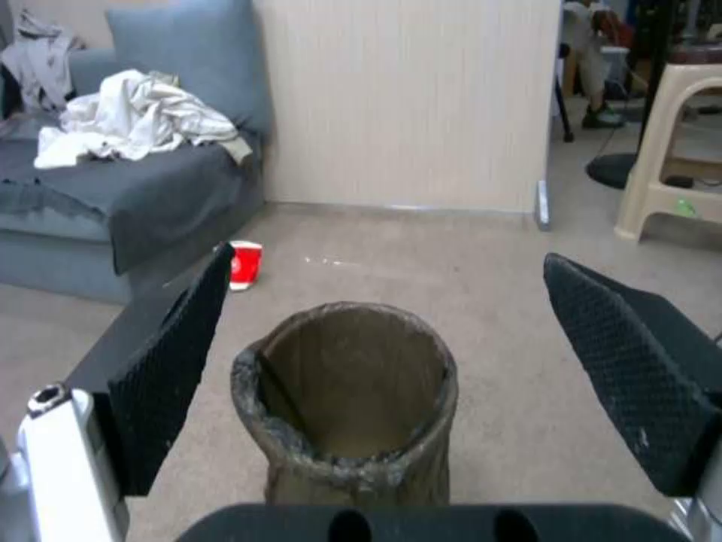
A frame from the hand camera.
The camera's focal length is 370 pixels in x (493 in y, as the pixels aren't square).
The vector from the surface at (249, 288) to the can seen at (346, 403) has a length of 68.0 cm.
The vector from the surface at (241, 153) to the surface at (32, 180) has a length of 62.6 cm.
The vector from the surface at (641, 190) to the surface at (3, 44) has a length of 281.5 cm.
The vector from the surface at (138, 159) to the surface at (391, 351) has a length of 113.8 cm.
